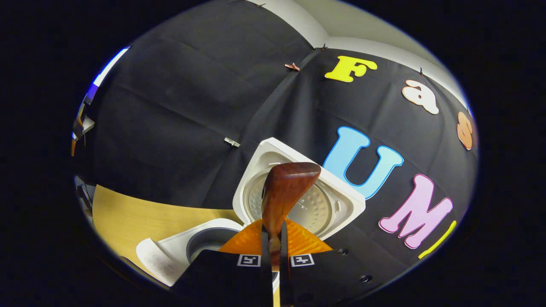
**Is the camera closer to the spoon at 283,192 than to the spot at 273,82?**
Yes

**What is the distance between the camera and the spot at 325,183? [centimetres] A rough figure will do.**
22 cm

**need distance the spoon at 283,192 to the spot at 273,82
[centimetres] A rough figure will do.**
95 cm

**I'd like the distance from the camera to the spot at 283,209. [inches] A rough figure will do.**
4 in

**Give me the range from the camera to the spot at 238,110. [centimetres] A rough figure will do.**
85 cm

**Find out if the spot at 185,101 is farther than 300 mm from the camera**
Yes

